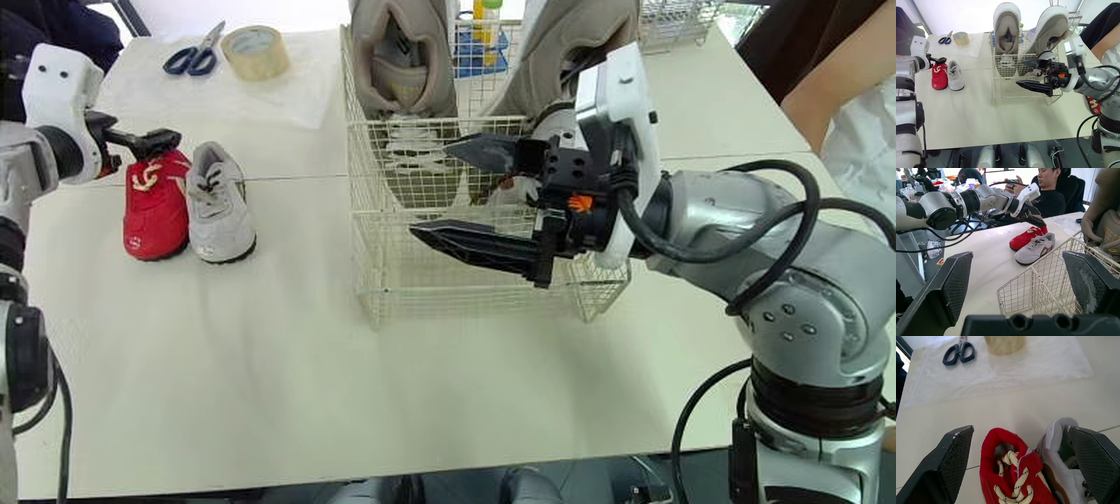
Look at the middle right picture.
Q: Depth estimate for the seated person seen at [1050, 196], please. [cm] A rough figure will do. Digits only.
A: 92
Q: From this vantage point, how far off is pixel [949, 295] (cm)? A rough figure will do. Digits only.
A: 6
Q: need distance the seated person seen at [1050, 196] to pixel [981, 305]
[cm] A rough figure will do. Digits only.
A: 85
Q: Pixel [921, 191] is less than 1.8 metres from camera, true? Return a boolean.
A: True
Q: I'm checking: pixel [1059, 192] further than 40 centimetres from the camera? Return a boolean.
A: True
